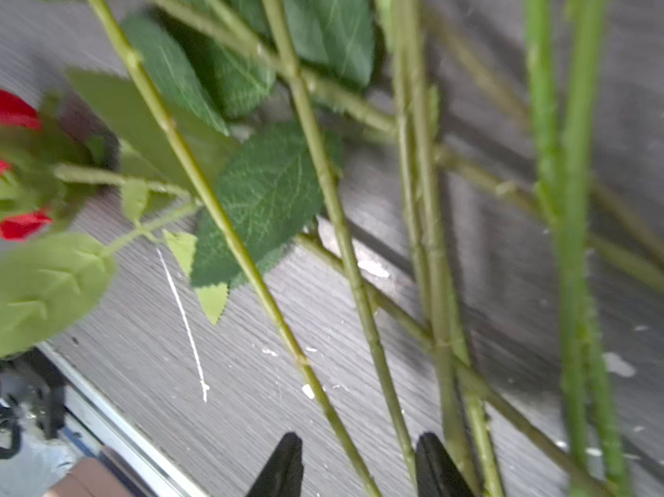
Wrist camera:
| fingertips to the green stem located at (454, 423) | 0.030 metres |
